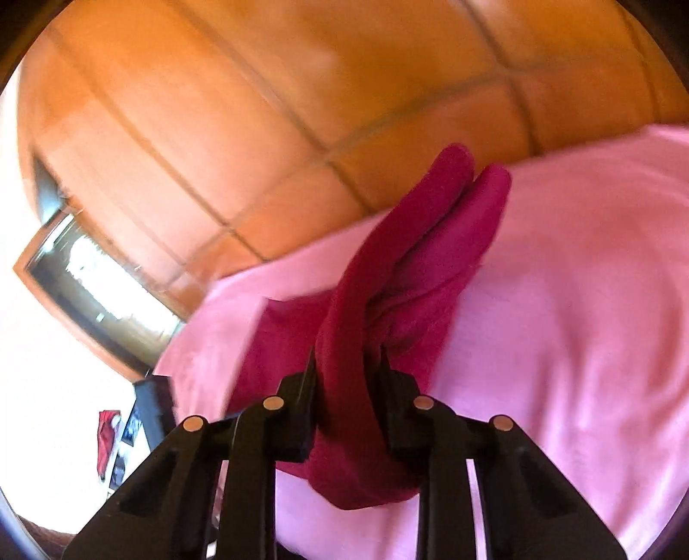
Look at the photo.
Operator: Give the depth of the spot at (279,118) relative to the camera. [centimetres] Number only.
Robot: 45.5
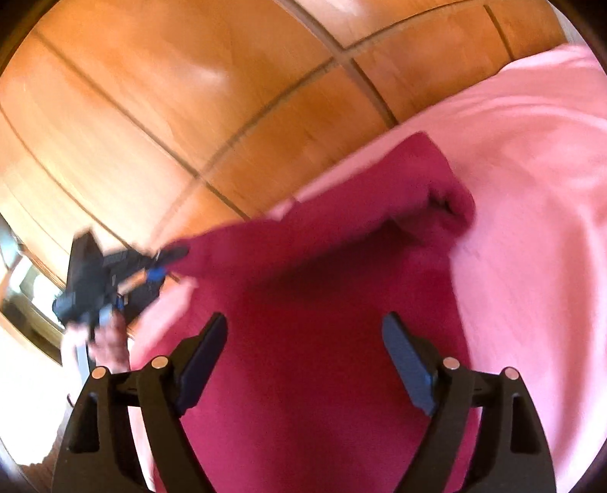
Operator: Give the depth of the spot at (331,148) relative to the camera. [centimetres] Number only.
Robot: 43.5
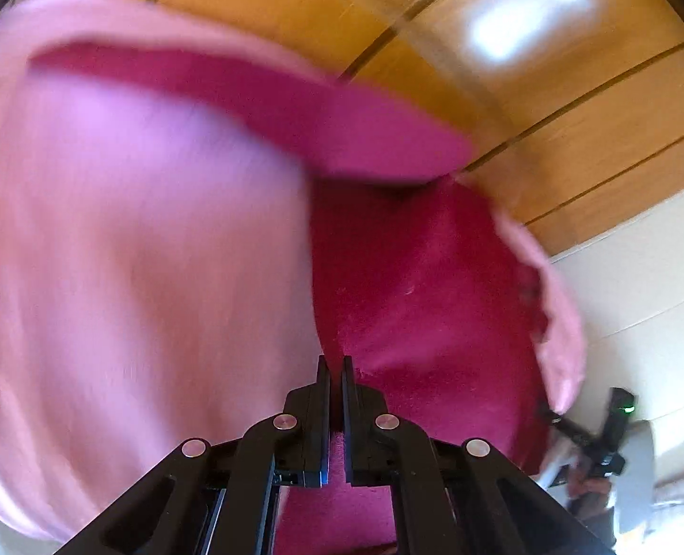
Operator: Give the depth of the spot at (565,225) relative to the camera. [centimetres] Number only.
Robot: 75.1
